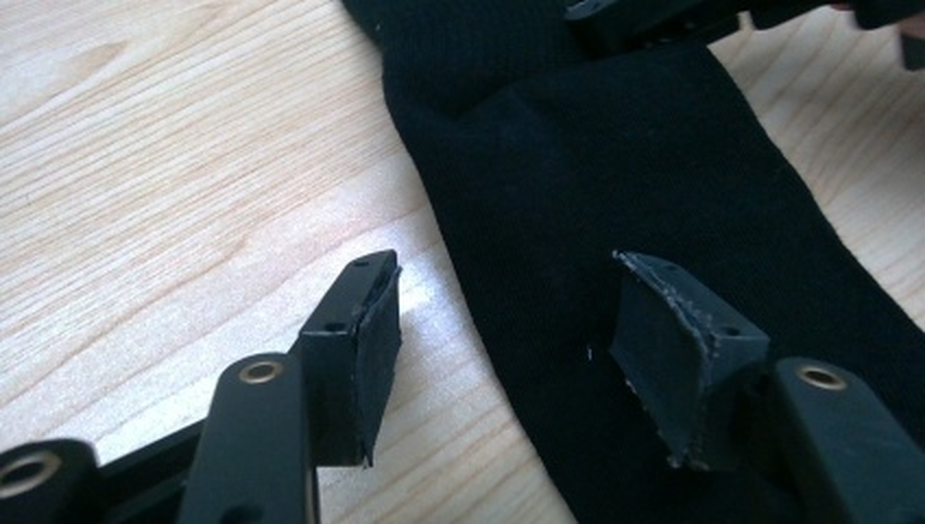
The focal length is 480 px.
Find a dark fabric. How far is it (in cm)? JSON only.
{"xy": [585, 158], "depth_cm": 10.5}
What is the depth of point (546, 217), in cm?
10.0
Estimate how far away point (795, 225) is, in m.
0.103
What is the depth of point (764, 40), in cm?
16.0
